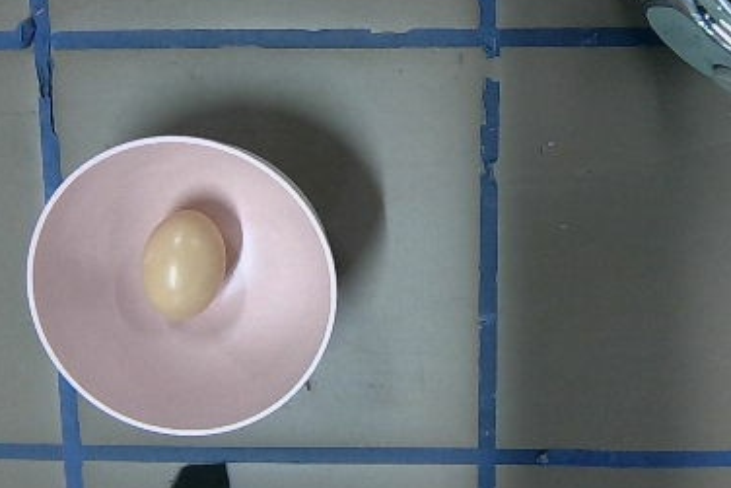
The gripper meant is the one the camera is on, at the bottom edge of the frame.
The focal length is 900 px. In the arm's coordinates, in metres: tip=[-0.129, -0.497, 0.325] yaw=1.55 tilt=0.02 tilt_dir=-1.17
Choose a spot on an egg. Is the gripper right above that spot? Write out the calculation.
Egg: at (183, 253)
Spot straight below the gripper: (469, 191)
Gap right in the picture ≈ -0.147 m
Gap up in the picture ≈ -0.023 m
Picture right, in the arm's axes = (cos(yaw), sin(yaw)) = (cos(1.55), sin(1.55)) = (0.021, 1.000)
Picture up, in the arm's axes = (-sin(yaw), cos(yaw)) = (-1.000, 0.021)
Move = gap right * picture right + gap up * picture up = -0.147 * (0.021, 1.000) + (-0.023) * (-1.000, 0.021) = (0.020, -0.147) m
Goal = tip + move = (-0.129, -0.497) + (0.020, -0.147) = (-0.109, -0.644) m
Distance to move = sqrt(0.020^2 + (-0.147)^2) = 0.148 m
Lined up (within 0.02 m)? 0.148 >= 0.02, so no
